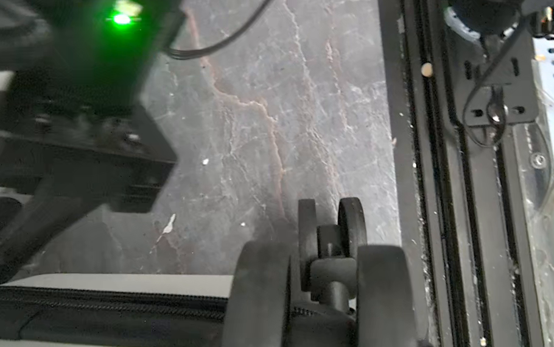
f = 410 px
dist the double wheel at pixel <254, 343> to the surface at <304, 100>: 11 inches
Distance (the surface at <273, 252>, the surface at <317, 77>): 11 inches
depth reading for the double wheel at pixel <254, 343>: 3 inches
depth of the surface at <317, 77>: 14 inches
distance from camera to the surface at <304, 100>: 14 inches
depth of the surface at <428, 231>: 13 inches
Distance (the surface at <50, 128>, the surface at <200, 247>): 8 inches
